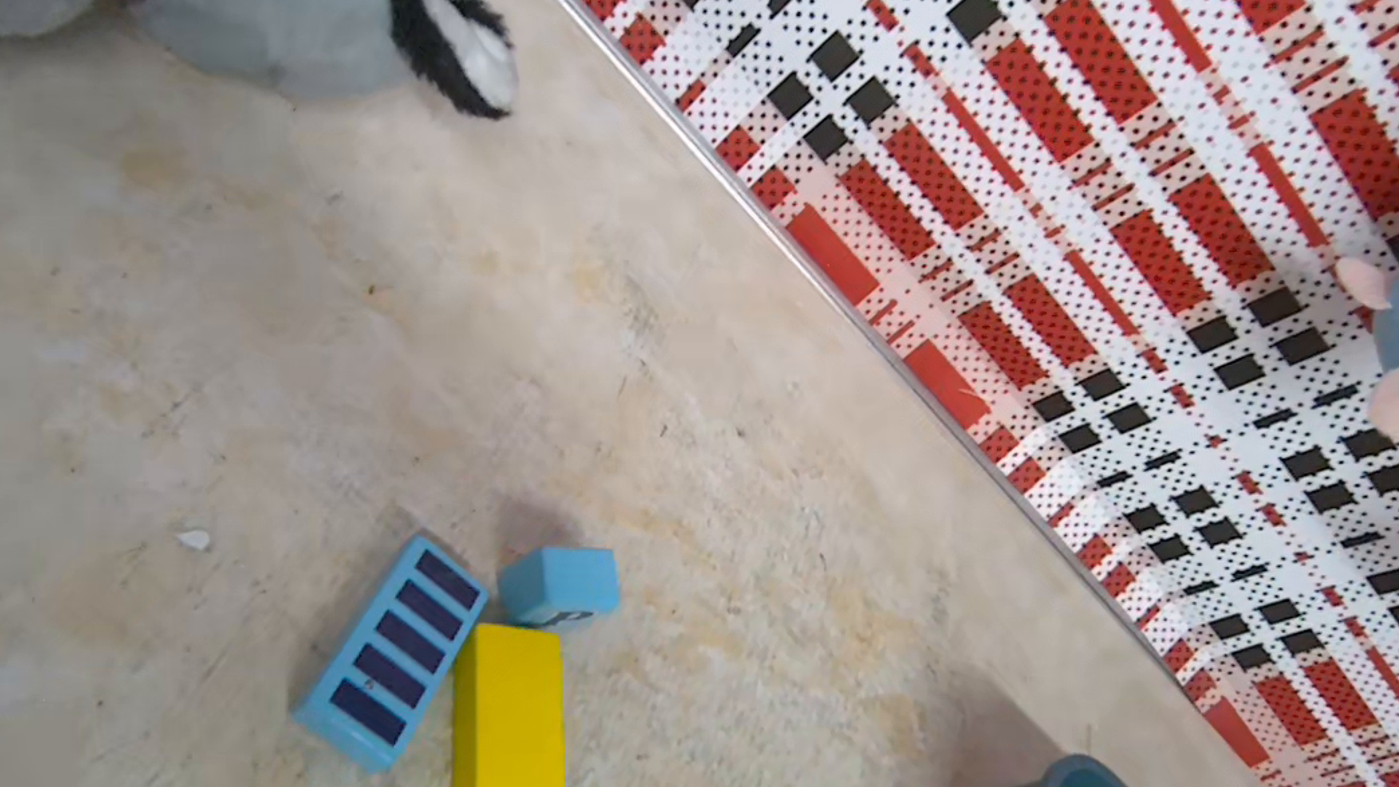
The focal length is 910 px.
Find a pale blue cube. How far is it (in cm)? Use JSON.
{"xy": [558, 585], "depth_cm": 28.2}
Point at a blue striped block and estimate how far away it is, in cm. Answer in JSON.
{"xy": [390, 653], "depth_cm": 25.3}
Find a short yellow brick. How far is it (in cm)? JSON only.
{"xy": [507, 738], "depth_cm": 26.6}
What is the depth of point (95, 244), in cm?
25.6
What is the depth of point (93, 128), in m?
0.269
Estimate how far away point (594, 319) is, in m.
0.384
